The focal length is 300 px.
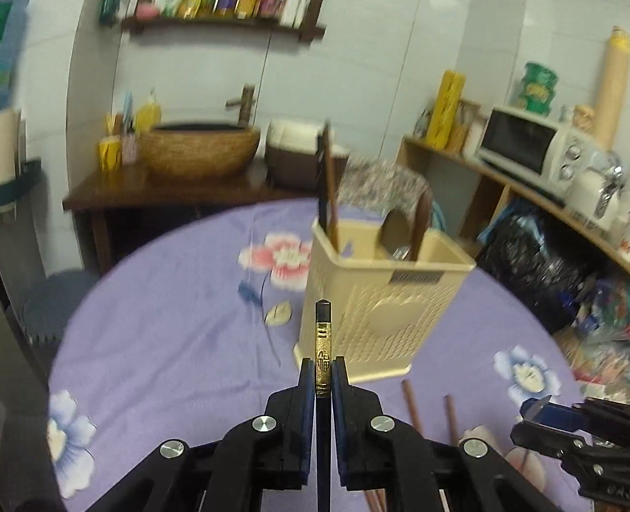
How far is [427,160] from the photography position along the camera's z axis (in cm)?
137.2

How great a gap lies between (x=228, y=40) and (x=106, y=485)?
124.4cm

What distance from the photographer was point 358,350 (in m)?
0.27

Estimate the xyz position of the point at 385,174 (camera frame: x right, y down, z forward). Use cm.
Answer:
(20.9, -24.7, 86.0)

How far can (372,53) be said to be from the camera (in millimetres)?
1043

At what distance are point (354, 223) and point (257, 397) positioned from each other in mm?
186

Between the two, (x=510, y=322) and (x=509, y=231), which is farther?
(x=509, y=231)

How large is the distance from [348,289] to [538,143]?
960 mm

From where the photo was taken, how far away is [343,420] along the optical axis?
0.07 m

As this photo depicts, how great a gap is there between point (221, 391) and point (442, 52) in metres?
1.56

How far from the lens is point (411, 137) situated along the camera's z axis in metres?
1.26

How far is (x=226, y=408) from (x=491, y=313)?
0.45 m

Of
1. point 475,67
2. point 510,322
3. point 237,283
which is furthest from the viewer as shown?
point 475,67

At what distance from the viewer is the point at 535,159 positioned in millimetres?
749

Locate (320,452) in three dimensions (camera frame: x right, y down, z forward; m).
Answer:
(0.002, 0.076, 0.099)

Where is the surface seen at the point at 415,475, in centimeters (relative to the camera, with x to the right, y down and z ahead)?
(2.2, 4.7, 4.9)

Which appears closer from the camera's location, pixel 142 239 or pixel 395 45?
pixel 142 239

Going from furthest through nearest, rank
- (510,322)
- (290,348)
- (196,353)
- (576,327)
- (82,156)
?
1. (82,156)
2. (576,327)
3. (510,322)
4. (290,348)
5. (196,353)

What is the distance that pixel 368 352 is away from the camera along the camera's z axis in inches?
10.72

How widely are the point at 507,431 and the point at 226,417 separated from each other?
314 millimetres

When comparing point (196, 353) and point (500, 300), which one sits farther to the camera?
point (500, 300)

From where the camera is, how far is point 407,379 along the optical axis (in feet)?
1.01

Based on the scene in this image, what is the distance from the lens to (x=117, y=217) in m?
0.78
